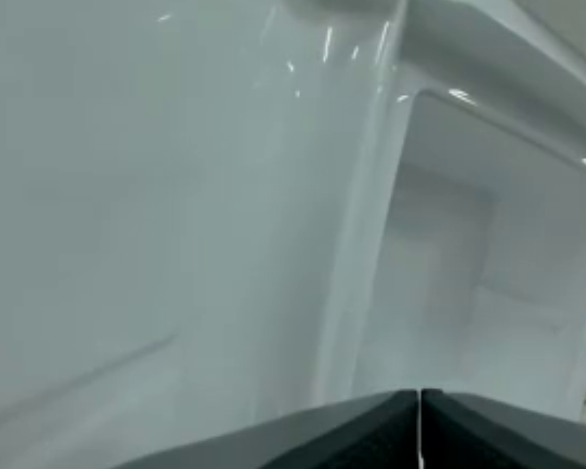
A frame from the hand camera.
nearest pick (point (354,55), point (430,400)):
point (430,400)
depth reading for point (580,437):
5.0cm
estimated depth of point (174,398):
11.3cm
sensor-to-point (213,387) distance:
12.1cm
which nearer point (244,339) or point (498,226):
point (244,339)
